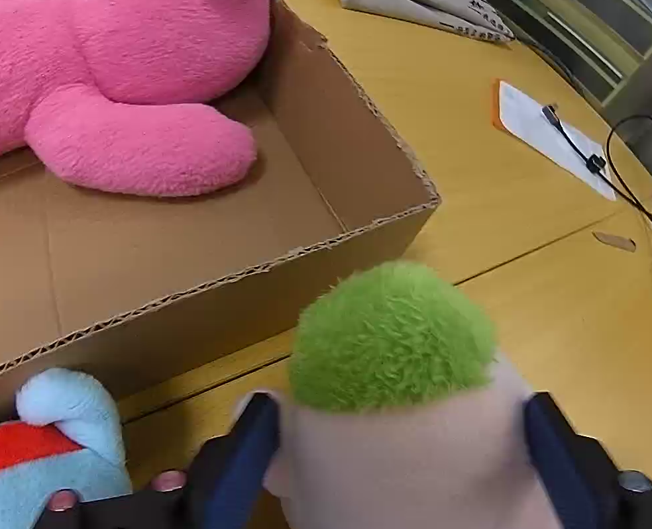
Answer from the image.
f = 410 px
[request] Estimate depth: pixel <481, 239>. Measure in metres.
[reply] Depth: 0.29 metres.
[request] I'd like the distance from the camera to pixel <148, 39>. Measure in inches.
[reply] 7 inches, roughly.
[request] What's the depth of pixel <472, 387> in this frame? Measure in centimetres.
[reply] That's 10 centimetres.
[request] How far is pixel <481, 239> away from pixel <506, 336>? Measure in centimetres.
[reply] approx 8 centimetres
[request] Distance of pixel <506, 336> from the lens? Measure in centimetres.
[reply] 24 centimetres from the camera.
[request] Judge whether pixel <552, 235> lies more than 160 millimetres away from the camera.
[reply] Yes.
